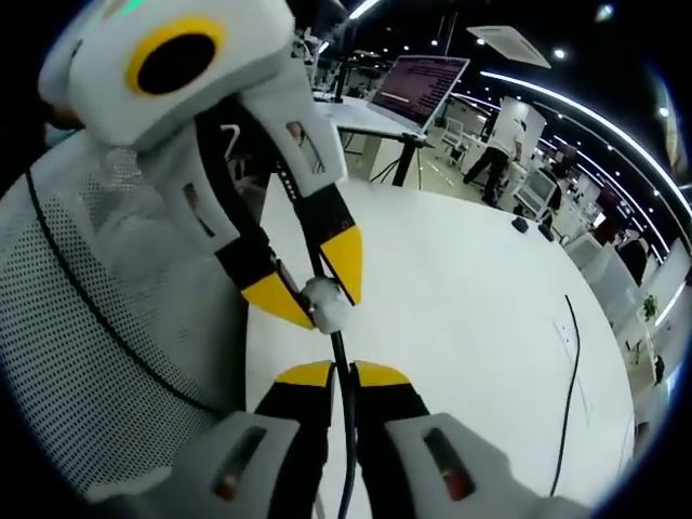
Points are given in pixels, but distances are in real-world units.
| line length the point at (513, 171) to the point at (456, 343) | 377 cm. |
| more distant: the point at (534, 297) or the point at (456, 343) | The point at (534, 297). |
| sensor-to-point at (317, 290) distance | 12 cm. |
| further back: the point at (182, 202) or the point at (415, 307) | The point at (415, 307). |
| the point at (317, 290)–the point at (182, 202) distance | 8 cm. |
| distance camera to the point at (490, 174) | 297 cm. |
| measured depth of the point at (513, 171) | 266 cm. |
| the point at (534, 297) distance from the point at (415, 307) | 33 cm. |
